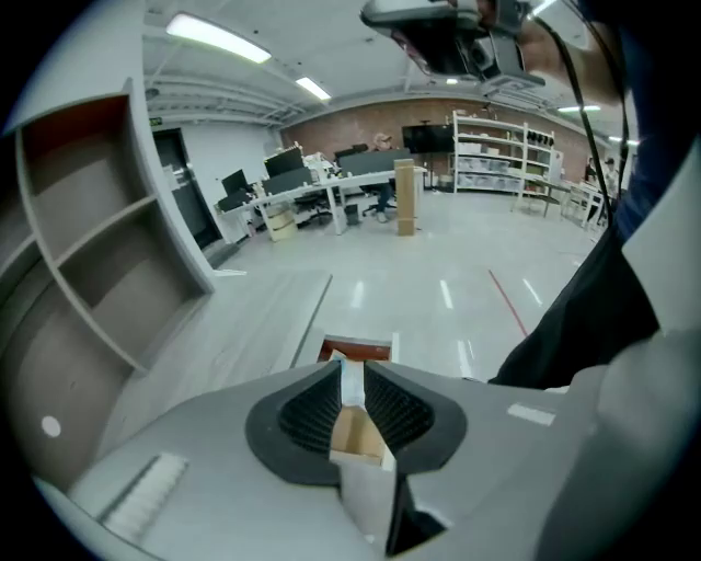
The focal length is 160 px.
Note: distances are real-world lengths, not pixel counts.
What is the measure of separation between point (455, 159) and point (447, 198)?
1.382 meters

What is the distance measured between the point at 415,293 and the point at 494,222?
82.67 inches

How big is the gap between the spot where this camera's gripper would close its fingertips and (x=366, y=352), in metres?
0.201

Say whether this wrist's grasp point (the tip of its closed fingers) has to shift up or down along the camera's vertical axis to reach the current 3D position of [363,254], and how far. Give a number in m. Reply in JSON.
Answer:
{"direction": "up", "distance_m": 0.318}

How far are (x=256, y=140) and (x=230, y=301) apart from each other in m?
5.319

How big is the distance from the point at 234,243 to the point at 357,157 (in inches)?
114.00

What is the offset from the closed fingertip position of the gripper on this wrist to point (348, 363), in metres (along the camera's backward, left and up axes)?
(-0.182, 0.012, -0.108)

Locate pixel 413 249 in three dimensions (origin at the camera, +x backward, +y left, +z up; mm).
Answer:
(-1722, -687, 320)

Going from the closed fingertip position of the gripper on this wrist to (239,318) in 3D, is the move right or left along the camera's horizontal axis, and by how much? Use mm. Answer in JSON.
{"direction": "left", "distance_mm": 210}

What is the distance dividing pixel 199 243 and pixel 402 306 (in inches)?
140.52

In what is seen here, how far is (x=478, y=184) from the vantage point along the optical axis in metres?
3.379

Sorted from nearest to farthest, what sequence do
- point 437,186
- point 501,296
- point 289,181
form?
point 501,296
point 289,181
point 437,186

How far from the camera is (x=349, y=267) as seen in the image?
166.1 centimetres

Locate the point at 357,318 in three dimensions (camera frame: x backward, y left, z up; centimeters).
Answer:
(-112.8, -4.8, -28.0)

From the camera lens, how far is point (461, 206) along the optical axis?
2.665 meters

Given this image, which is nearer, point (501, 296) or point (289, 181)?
point (501, 296)

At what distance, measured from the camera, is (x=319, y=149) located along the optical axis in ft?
13.825

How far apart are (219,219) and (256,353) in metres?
3.846

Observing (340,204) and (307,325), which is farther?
(340,204)

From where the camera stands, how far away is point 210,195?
8.144 ft

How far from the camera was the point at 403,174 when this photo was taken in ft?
5.138

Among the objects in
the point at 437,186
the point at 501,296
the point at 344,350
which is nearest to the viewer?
the point at 344,350

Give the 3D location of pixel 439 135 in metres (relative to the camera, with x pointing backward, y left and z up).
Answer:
(-3.073, -2.255, 3.635)

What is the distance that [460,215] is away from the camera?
232.8 cm

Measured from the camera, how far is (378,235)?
7.069 ft

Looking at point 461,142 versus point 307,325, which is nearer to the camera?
point 307,325

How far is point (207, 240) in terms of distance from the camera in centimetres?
258.6
